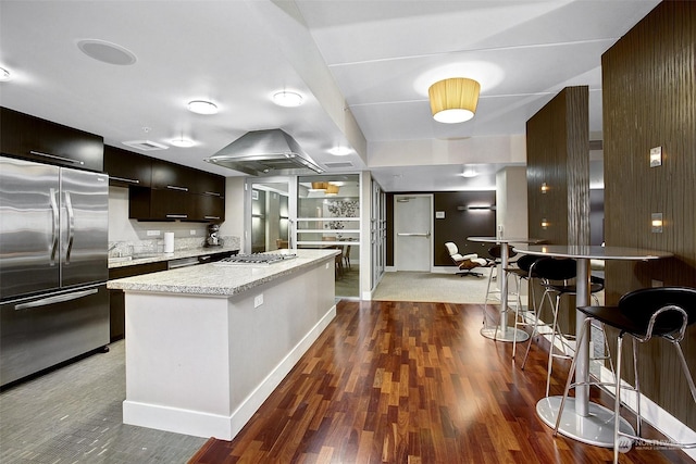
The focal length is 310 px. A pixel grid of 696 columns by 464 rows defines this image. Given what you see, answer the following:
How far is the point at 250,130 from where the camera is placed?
10.6ft

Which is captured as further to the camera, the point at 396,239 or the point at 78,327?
the point at 396,239

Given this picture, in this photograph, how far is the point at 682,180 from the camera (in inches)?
69.5

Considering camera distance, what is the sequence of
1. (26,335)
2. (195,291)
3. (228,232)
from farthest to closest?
(228,232)
(26,335)
(195,291)

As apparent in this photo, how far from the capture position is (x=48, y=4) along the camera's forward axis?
141 centimetres

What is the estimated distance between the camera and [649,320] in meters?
1.45

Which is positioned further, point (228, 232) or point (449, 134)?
point (228, 232)

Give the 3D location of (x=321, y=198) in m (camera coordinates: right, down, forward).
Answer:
(-0.46, -0.59, 5.46)

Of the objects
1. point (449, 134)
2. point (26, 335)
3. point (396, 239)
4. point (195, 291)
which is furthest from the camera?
point (396, 239)

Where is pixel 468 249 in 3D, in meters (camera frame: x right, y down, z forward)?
(3.35, 0.48, 8.72)

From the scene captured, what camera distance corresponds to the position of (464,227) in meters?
8.74

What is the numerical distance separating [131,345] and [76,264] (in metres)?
1.56

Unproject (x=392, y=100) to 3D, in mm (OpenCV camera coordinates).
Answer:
(485, -1449, 3447)

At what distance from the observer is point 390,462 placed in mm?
1639

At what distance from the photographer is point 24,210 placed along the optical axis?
253 cm

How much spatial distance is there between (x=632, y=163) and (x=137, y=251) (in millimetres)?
5367

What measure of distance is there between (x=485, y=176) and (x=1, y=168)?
658cm

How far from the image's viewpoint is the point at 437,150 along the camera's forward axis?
489 centimetres

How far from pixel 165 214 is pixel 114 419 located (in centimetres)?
298

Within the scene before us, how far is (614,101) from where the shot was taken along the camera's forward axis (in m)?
2.36

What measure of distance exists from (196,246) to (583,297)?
5.44m

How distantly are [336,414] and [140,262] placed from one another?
2832 mm

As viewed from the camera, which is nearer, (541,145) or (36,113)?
(36,113)
